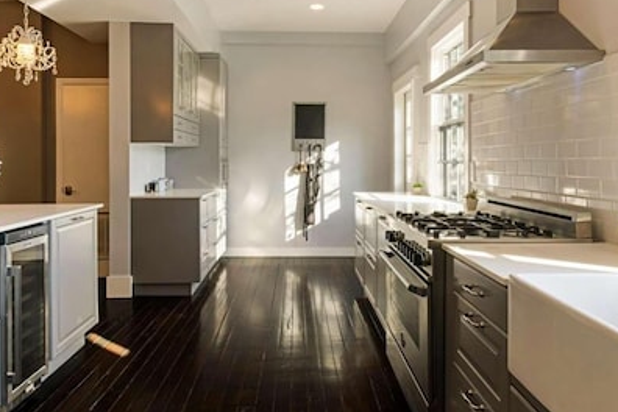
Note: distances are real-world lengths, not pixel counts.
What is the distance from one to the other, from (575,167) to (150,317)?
3.26 metres

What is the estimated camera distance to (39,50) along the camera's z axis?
10.5 ft

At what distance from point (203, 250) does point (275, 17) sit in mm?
2792

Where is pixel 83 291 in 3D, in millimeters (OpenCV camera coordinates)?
(-1476, 547, 3312)

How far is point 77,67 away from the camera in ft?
16.9

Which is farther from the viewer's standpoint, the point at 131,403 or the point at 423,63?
the point at 423,63

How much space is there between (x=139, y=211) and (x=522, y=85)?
3416mm

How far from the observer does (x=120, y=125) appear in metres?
4.51

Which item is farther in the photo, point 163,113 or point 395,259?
point 163,113

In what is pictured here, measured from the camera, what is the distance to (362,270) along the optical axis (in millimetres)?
4578

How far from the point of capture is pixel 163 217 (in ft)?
15.1

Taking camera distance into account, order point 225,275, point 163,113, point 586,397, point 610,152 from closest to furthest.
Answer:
point 586,397 < point 610,152 < point 163,113 < point 225,275

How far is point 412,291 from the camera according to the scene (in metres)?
2.31

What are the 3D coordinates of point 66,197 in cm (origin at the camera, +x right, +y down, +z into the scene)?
(-255, -10, 523)

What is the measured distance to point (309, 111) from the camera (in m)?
6.37

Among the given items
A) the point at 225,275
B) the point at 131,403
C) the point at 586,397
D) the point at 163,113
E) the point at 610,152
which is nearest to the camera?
the point at 586,397

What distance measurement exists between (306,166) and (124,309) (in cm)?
294

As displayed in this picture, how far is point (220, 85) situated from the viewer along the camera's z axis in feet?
19.2

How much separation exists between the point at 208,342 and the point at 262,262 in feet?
8.59

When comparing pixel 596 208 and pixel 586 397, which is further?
pixel 596 208

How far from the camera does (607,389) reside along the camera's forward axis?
966 mm

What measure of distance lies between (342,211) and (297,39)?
2.28 meters

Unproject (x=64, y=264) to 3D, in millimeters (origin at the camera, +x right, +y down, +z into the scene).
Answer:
(-1462, 343, 3014)
